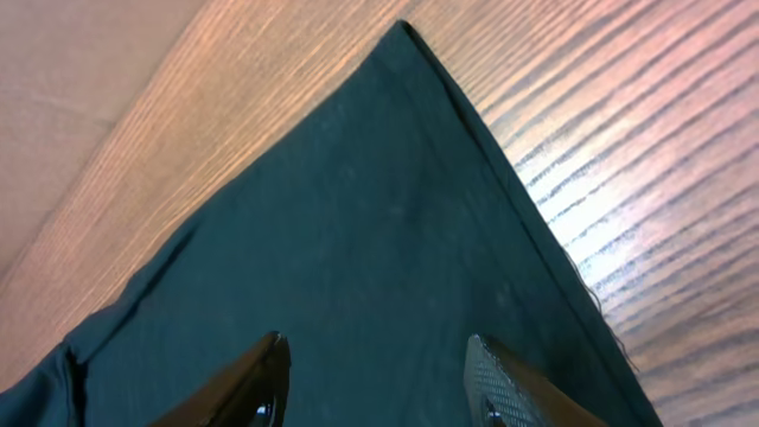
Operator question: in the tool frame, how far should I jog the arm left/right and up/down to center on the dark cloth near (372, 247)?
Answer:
left: 0.2 cm / down: 3.4 cm
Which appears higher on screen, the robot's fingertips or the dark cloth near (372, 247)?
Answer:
the dark cloth near (372, 247)
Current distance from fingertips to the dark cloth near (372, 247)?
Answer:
11.7 cm
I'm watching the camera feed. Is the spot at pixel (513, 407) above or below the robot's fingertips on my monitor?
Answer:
below
